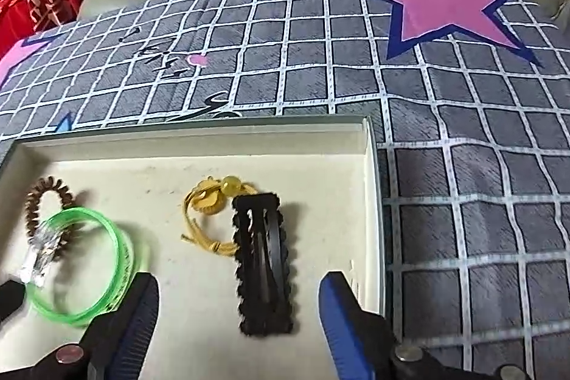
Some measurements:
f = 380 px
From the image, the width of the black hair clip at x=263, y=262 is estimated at 1.1 inches.
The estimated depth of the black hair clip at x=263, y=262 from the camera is 7.8 inches.
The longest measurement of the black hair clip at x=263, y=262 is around 3.1 inches.
